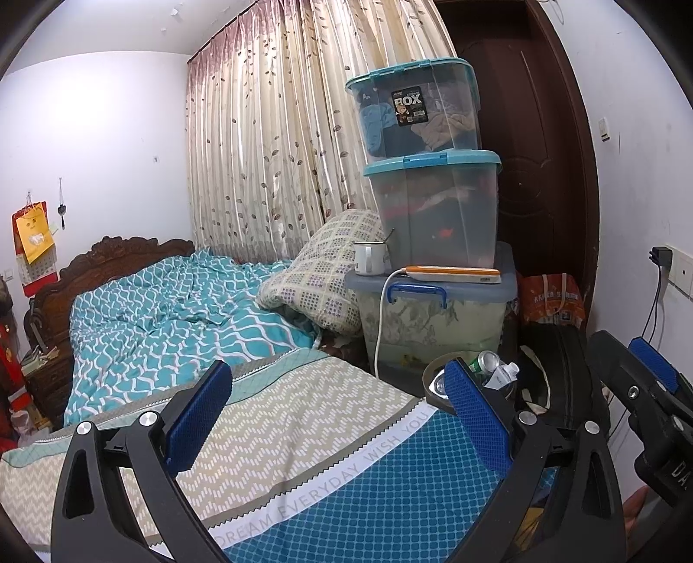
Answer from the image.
range to point (202, 253)	2218 millimetres
point (501, 120) distance to camera	1005 millimetres
less depth (point (437, 435) vs point (522, 149))	Point (437, 435)
farther object (point (205, 317) | point (143, 207))	Point (143, 207)
range to point (150, 111)	1604 millimetres
Distance (point (143, 207), point (501, 120))	2726 millimetres
